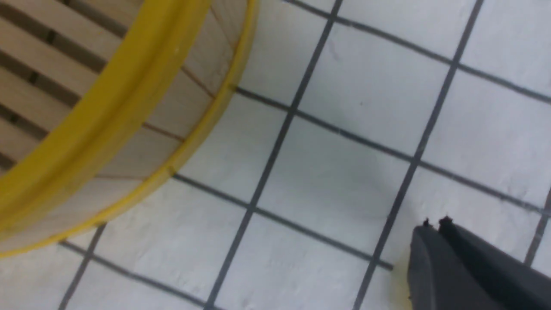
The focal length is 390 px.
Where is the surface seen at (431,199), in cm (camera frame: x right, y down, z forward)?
(5.5, 1.4, 14.5)

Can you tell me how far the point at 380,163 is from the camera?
0.15 m

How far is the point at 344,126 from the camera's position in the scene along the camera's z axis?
0.15 metres

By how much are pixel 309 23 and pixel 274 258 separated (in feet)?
0.30

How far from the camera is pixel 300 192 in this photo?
0.481 ft

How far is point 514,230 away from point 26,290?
182 mm

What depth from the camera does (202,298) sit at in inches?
5.70

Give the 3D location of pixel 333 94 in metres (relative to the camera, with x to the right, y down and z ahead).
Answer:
(0.019, -0.026, 0.151)

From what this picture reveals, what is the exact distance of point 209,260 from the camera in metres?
0.15

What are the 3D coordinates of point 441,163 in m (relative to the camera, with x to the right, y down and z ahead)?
(0.059, 0.000, 0.146)

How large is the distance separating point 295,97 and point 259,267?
0.215 feet

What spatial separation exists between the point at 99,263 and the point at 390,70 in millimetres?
132

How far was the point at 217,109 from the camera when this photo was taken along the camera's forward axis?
0.471ft

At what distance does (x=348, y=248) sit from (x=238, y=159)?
5.3cm

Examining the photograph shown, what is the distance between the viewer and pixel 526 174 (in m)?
0.14

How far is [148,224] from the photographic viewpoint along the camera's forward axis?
0.484ft

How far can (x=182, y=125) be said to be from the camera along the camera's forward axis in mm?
125
